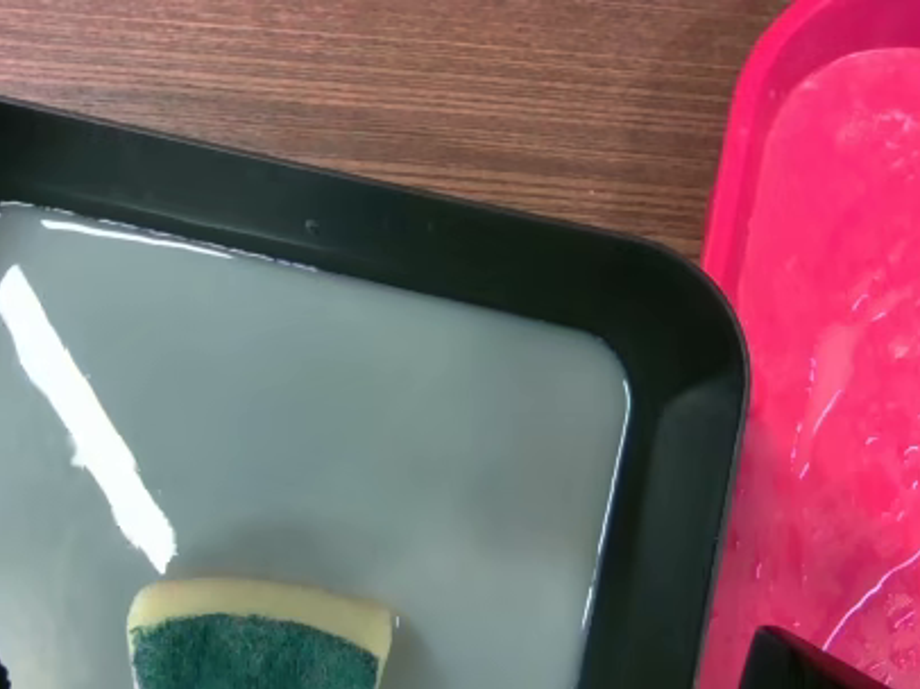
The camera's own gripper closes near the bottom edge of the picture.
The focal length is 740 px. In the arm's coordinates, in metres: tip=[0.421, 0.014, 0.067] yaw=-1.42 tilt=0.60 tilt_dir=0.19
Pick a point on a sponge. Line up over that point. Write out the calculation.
Sponge: pixel (261, 653)
Going straight down, the gripper lands at: (375, 609)
Gap right in the picture ≈ -0.021 m
Gap up in the picture ≈ -0.007 m
Picture right, in the arm's axes = (cos(yaw), sin(yaw)) = (cos(-1.42), sin(-1.42)) = (0.150, -0.989)
Picture up, in the arm's axes = (-sin(yaw), cos(yaw)) = (0.989, 0.150)
Move = gap right * picture right + gap up * picture up = -0.021 * (0.150, -0.989) + (-0.007) * (0.989, 0.150) = (-0.010, 0.020) m
Target = tip + move = (0.421, 0.014) + (-0.010, 0.020) = (0.411, 0.034) m
Distance to move = sqrt((-0.010)^2 + 0.020^2) = 0.022 m
Lined up before the move (within 0.02 m)? 0.022 >= 0.02, so no
